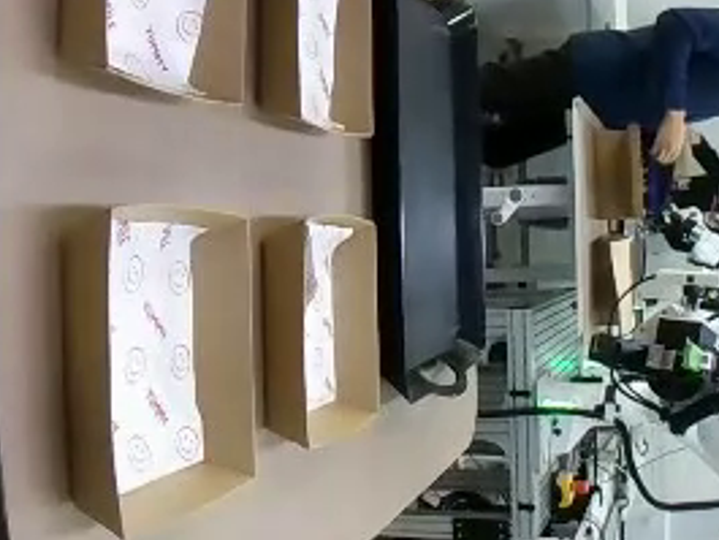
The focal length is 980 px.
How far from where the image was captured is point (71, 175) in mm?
439

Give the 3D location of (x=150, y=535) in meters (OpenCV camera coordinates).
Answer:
(-0.109, 0.136, 0.489)

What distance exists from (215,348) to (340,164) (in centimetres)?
26.5

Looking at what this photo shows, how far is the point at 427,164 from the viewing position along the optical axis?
2.907 ft

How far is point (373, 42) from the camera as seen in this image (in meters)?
0.805

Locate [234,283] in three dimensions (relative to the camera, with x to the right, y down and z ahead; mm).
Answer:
(-70, 8, 545)

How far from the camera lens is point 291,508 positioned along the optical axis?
2.156 ft

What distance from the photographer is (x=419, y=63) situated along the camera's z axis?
86.7cm

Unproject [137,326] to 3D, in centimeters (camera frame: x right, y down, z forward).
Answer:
(-11.2, 2.9, 48.7)

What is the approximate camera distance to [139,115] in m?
0.497

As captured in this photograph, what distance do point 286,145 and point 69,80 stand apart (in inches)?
9.83

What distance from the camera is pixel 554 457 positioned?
2.737 meters

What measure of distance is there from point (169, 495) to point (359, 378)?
25.1 cm

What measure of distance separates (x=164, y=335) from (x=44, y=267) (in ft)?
0.351

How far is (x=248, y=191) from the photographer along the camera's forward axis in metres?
0.612

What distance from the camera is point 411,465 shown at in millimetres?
926

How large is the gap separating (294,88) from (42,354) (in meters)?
0.258
